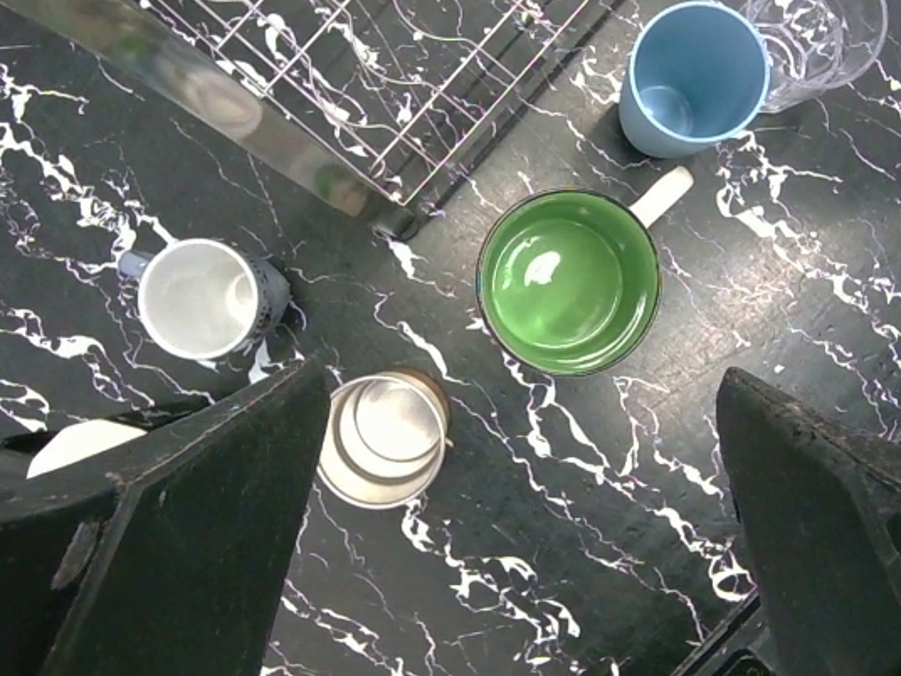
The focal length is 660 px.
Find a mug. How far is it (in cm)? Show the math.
Pixel: (210, 298)
Endpoints: (140, 311), (287, 281)
Span in pixels = √((287 - 140)² + (311 - 281)²) = 150 px
True span ≈ 8.7 cm
Depth = focal length · true span / span in pixels = 660 · 8.7 / 150 = 38.3 cm
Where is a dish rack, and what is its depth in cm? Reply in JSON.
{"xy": [397, 15], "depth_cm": 46.2}
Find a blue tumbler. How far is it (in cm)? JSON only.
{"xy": [696, 83], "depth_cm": 43.2}
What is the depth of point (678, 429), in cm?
46.7
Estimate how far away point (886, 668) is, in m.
0.078
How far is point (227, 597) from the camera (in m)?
0.101
